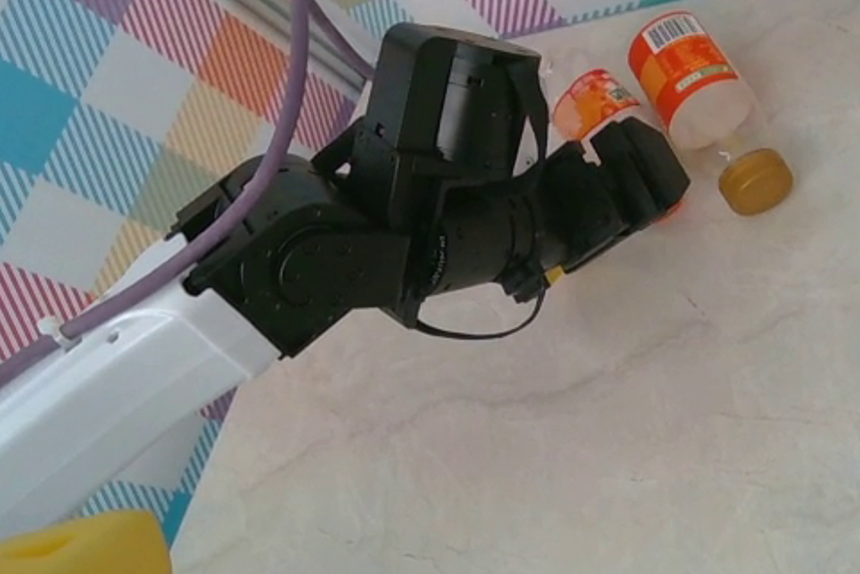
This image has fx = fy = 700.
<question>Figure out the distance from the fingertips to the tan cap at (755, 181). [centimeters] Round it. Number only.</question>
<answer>36</answer>
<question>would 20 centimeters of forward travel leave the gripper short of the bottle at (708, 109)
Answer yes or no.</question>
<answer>Yes</answer>
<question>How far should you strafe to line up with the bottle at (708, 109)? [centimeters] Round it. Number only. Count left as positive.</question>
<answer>-13</answer>
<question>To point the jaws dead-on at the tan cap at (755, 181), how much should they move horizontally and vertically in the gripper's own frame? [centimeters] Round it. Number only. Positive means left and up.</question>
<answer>[-14, -6]</answer>
